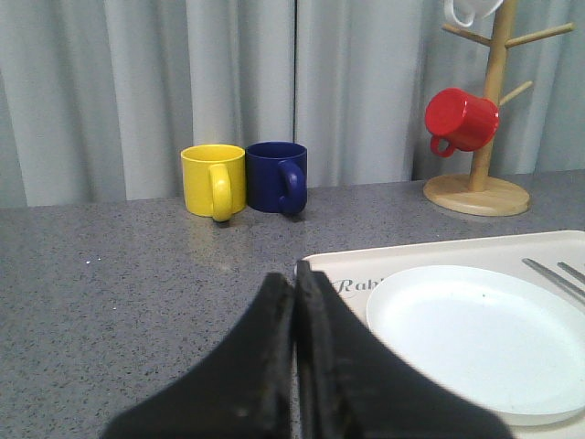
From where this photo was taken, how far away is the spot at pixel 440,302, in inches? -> I'd say 16.9 inches.
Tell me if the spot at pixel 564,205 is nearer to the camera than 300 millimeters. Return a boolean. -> False
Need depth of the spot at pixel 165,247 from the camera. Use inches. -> About 21.2 inches from the camera.
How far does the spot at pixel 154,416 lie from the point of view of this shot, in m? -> About 0.058 meters.
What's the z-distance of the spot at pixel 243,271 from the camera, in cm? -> Estimated at 48.6 centimeters.
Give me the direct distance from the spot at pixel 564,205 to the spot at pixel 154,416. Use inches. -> 28.4 inches
